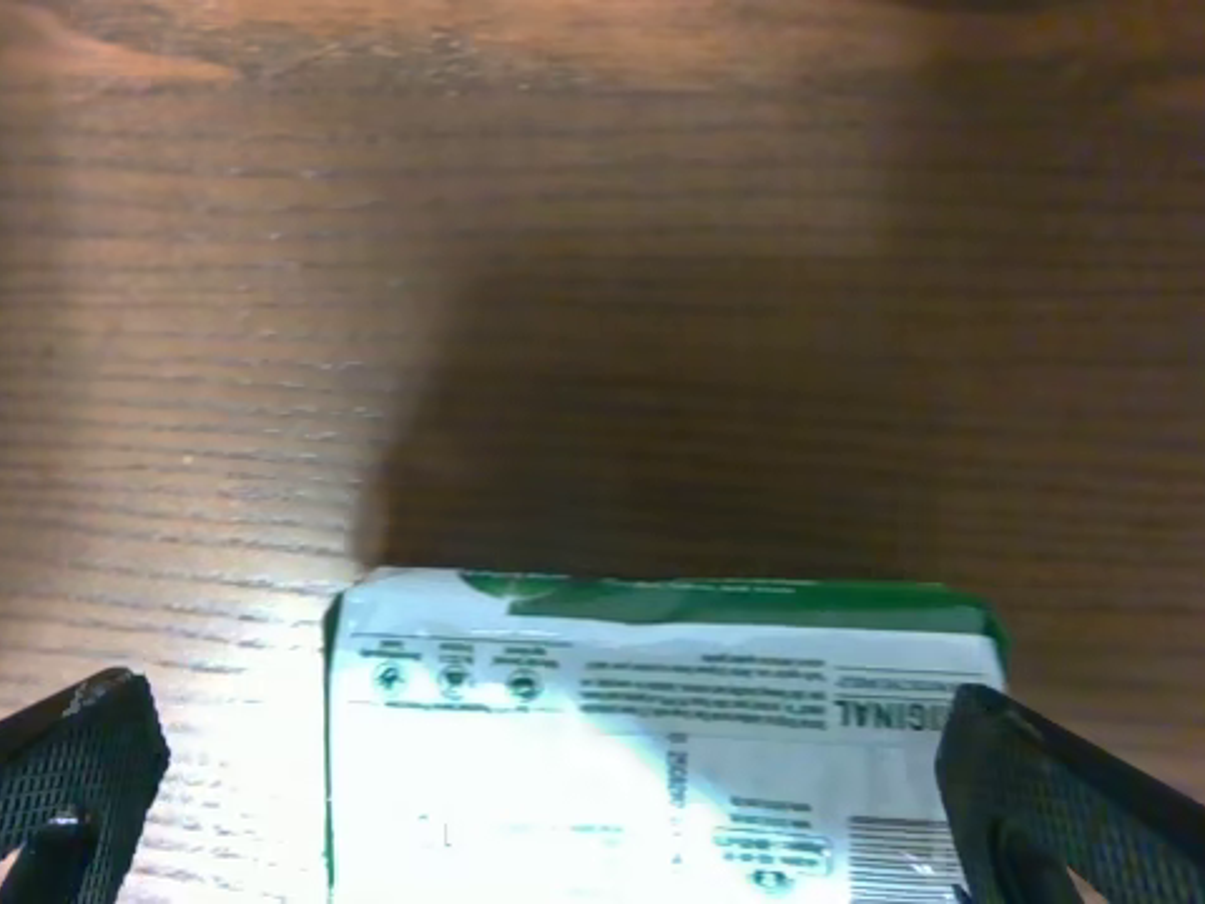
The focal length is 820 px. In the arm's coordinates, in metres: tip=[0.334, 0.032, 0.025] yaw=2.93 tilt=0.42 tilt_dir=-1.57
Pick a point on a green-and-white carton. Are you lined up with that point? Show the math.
Green-and-white carton: pixel (658, 729)
Spot straight below the gripper: (543, 717)
Offset right in the picture ≈ 0.015 m
Offset up in the picture ≈ -0.001 m
Picture right, in the arm's axes = (cos(yaw), sin(yaw)) = (cos(2.93), sin(2.93)) = (-0.978, 0.210)
Picture up, in the arm's axes = (-sin(yaw), cos(yaw)) = (-0.210, -0.978)
Move = offset right * picture right + offset up * picture up = 0.015 * (-0.978, 0.210) + (-0.001) * (-0.210, -0.978) = (-0.014, 0.004) m
Target = tip + move = (0.334, 0.032) + (-0.014, 0.004) = (0.320, 0.036) m
Distance to move = sqrt((-0.014)^2 + 0.004^2) = 0.015 m
Lined up (within 0.02 m)? 0.015 < 0.02, so yes
